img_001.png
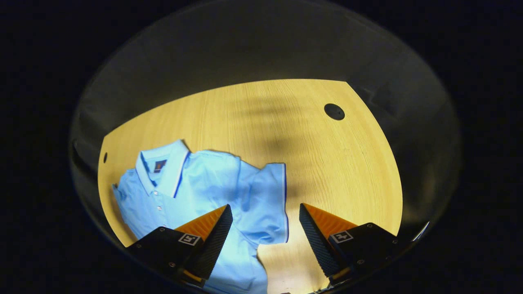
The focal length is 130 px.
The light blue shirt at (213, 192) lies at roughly 20 centimeters from the camera.
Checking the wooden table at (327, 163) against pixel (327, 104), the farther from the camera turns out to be pixel (327, 104).
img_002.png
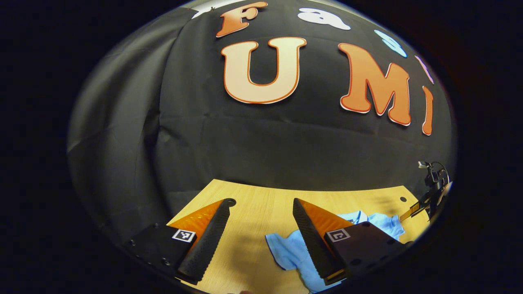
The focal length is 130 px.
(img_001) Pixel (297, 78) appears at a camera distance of 32 centimeters.
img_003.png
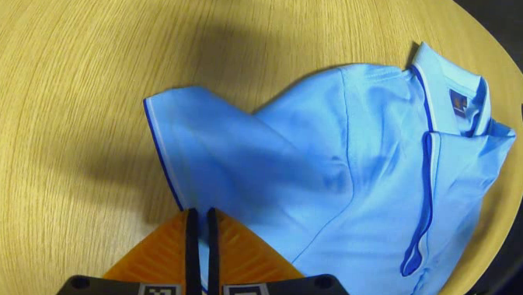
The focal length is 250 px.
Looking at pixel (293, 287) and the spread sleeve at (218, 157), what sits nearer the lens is pixel (293, 287).
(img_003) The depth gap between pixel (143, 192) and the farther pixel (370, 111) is 3 centimeters.
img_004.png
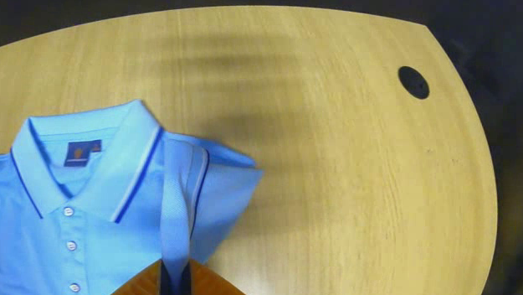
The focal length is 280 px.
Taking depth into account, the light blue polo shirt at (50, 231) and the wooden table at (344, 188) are 28 centimeters apart.
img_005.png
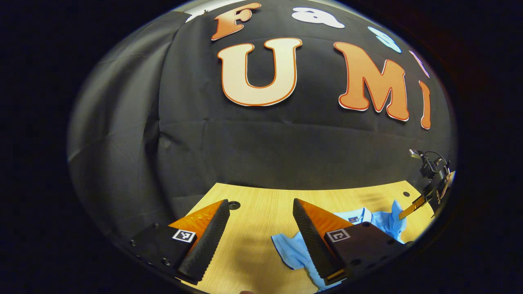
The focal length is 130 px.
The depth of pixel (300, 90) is 36 centimeters.
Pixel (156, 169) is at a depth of 45 centimeters.
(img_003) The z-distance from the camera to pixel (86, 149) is 14 centimeters.
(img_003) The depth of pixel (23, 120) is 12 centimeters.
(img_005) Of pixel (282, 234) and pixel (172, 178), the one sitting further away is pixel (172, 178).
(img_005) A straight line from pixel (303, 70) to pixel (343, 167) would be 43 centimeters long.
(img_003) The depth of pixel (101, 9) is 13 centimeters.
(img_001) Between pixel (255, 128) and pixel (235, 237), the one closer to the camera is pixel (235, 237).
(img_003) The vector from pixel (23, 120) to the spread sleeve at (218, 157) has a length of 15 centimeters.
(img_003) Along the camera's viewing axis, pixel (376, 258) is 19 centimeters out.
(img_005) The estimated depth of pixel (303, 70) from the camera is 33 centimeters.
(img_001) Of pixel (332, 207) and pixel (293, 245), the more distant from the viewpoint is pixel (332, 207).
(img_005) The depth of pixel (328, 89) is 33 centimeters.
